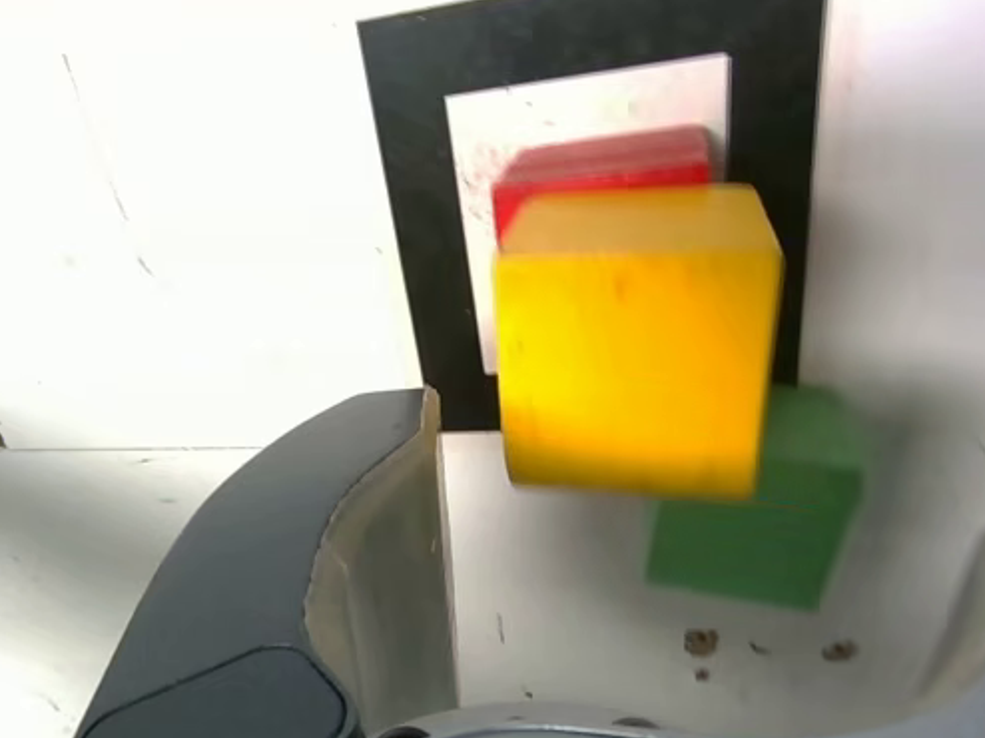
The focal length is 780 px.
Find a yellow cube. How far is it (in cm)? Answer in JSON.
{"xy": [633, 294], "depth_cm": 11.8}
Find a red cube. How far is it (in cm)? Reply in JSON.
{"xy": [664, 158], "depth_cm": 15.0}
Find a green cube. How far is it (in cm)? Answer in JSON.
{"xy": [766, 547], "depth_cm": 22.1}
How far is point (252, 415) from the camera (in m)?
0.242
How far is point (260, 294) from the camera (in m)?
0.219
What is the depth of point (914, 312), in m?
0.178
